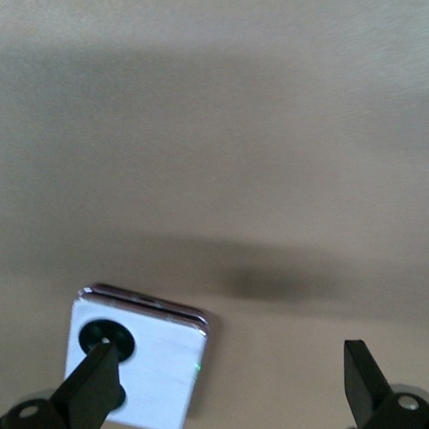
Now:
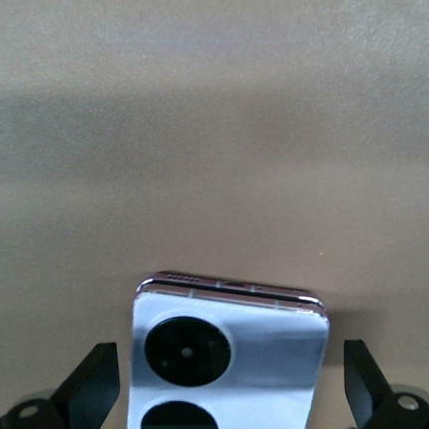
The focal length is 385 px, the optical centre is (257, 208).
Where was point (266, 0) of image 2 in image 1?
[181, 114]
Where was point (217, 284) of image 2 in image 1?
[133, 298]
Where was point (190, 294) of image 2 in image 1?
[112, 304]
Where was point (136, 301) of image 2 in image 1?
[74, 303]
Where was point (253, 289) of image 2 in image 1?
[157, 305]
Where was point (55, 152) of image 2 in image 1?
[30, 192]
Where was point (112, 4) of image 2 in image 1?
[76, 102]
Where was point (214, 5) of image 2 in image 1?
[146, 112]
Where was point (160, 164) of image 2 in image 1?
[103, 211]
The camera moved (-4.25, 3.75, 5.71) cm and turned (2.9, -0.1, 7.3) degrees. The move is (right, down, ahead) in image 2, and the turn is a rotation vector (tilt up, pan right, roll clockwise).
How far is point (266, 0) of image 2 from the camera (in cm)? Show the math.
In image 1: (181, 114)
Lens distortion: small
Corrected for the turn = (181, 114) rotated by (-2.9, 0.1, -7.3) degrees = (173, 145)
Parallax in y = 145 - 0 = 145 px
Pixels from centre = 145 - 208 = -63 px
Depth = (focal length * move down - pixels from centre * move ahead) / parallax = (385 * 3.75 - (-63) * 5.71) / 145 = (1443.75 - (-359.73)) / 145 = 1803.48 / 145 = 12.4 cm
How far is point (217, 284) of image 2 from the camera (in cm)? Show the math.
In image 1: (133, 298)
Lens distortion: small
Corrected for the turn = (133, 298) rotated by (-2.9, 0.1, -7.3) degrees = (146, 334)
Parallax in x = 146 - 217 = -71 px
Pixels from centre = 146 - 257 = -111 px
Depth = (focal length * move right - pixels from centre * move ahead) / parallax = (385 * (-4.25) - (-111) * 5.71) / (-71) = (-1636.25 - (-633.81)) / (-71) = -1002.44 / (-71) = 14.1 cm
